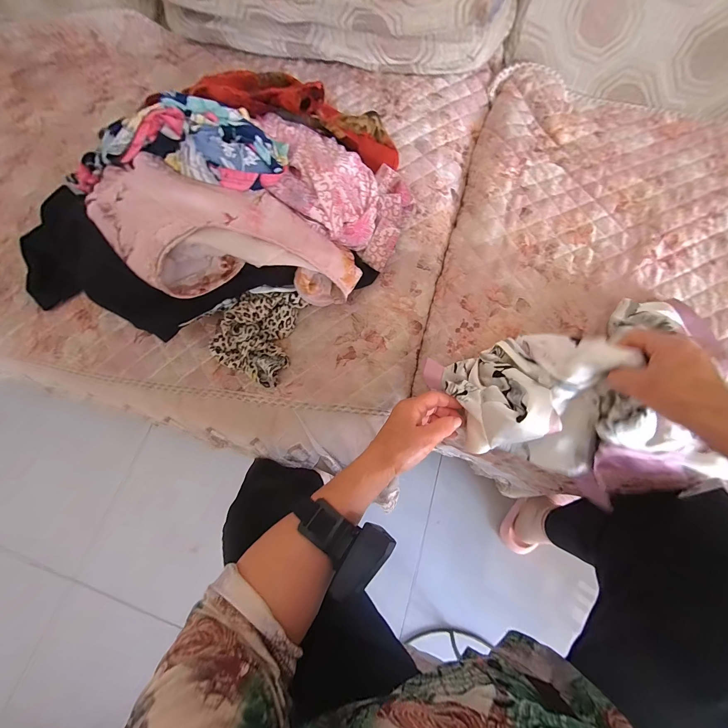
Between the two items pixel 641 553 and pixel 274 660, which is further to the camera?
pixel 641 553

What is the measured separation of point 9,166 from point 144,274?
607mm

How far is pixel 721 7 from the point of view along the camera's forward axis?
0.513m

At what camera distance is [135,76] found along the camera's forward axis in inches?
27.32

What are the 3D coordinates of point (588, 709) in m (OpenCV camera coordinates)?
(0.222, 0.341, 0.305)

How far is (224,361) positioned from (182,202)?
7.68 inches

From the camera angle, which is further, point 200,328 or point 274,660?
point 200,328

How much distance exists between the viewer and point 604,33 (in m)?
0.566

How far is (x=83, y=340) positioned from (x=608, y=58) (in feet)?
3.445

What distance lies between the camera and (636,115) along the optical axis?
601 mm

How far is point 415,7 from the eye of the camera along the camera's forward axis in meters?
0.496

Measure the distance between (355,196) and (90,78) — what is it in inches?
29.40

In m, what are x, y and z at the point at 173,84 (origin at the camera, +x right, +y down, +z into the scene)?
(-0.414, -0.607, 0.672)

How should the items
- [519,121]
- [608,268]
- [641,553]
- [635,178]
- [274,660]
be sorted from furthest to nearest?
[519,121] > [635,178] > [608,268] > [641,553] > [274,660]

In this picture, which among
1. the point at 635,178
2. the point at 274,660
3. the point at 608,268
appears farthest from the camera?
the point at 635,178

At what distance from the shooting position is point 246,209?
0.349 metres

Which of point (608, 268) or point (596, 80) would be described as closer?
point (608, 268)

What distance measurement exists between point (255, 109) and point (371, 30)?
0.308 meters

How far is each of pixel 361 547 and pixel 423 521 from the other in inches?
20.96

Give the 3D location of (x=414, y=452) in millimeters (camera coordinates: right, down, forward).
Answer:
(53, 92, 321)

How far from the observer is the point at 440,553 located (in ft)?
2.454

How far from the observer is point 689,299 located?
448mm

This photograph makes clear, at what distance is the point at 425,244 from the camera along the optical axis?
508 millimetres
